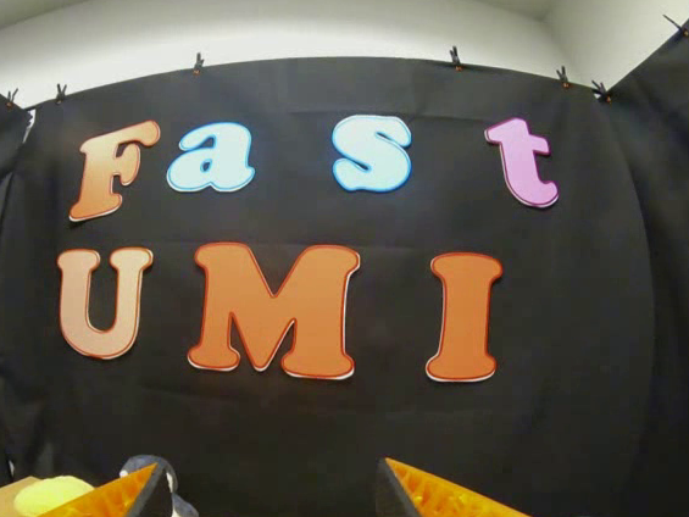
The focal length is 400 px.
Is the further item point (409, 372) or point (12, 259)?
point (12, 259)

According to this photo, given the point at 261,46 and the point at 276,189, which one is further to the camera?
the point at 261,46

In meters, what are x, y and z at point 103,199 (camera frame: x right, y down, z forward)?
(-0.651, -0.208, 0.952)

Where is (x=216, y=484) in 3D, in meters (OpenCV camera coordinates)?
(-0.269, 0.580, 0.728)

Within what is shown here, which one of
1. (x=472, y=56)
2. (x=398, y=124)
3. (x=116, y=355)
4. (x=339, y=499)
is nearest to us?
(x=339, y=499)

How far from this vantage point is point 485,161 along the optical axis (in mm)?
921

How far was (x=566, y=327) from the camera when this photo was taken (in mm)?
805

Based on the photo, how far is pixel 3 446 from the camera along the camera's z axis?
0.722 m

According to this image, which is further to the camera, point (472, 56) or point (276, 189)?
point (472, 56)

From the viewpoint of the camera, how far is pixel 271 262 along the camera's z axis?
859 millimetres

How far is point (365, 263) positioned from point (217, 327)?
356 mm

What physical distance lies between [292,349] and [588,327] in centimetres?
68.9

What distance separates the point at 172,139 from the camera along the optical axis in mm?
989

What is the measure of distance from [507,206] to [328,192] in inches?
16.54

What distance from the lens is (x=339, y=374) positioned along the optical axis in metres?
0.787

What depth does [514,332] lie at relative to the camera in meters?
0.806

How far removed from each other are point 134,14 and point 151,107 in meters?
0.834

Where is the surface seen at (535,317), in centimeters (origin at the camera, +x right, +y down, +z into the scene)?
(43.1, 13.5, 81.3)

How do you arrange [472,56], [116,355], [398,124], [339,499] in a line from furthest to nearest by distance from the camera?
[472,56], [398,124], [116,355], [339,499]

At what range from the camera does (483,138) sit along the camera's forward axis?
3.073 feet

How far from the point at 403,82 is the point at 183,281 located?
83.1 cm

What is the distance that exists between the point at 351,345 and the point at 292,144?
564 mm

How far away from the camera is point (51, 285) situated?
0.905 meters
